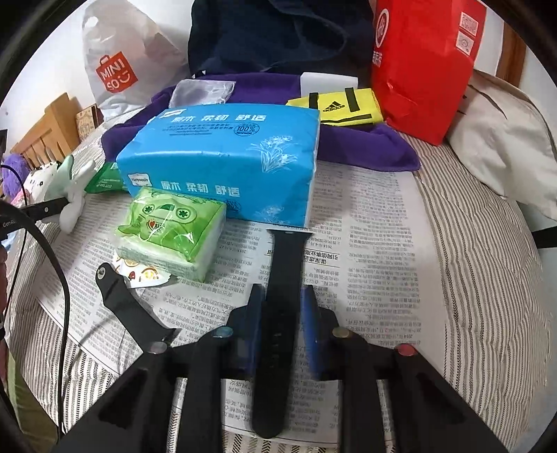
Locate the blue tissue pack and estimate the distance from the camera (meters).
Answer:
(222, 156), 0.121 meters

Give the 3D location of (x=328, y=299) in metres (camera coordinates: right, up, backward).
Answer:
(0.030, -0.044, -0.123)

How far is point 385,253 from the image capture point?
0.465 ft

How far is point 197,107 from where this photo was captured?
0.535 ft

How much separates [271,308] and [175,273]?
6.5 cm

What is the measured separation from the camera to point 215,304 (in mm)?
121

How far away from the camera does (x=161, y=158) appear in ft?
0.416

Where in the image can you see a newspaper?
[376,251]

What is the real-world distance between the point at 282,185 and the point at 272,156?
1.9 cm

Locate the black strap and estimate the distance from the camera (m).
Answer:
(281, 314), 0.116 m

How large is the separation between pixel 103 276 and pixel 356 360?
0.179 metres

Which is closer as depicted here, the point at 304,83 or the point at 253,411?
the point at 253,411

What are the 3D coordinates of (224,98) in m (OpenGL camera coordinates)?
(-0.089, 0.212, -0.303)

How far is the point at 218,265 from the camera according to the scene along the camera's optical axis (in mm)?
139

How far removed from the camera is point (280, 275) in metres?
0.131

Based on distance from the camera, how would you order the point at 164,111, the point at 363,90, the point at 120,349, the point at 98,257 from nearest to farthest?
the point at 120,349
the point at 98,257
the point at 164,111
the point at 363,90

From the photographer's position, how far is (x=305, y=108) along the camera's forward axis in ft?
0.528

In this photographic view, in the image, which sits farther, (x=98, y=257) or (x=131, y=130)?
(x=131, y=130)

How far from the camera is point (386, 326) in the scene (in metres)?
0.109

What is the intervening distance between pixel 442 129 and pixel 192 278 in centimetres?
36.7
